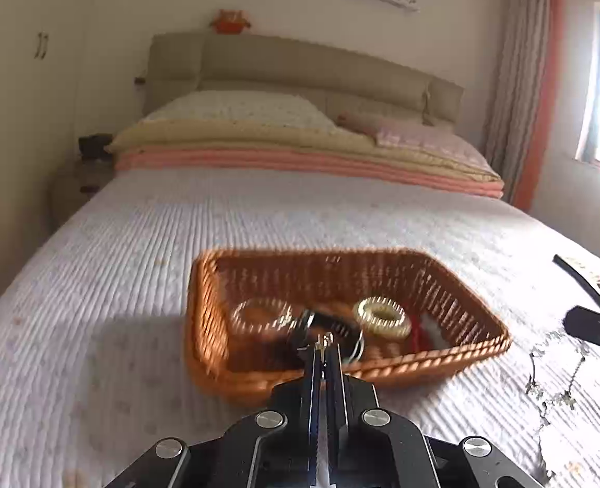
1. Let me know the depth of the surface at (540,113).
Roughly 155.2 centimeters.
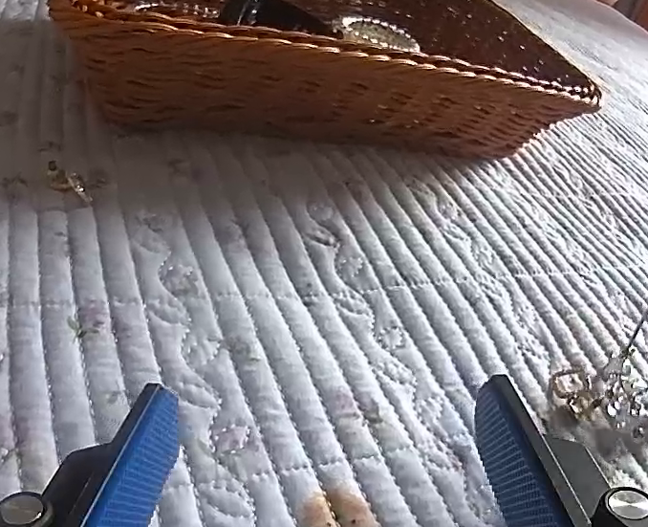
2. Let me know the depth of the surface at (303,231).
Roughly 22.9 centimeters.
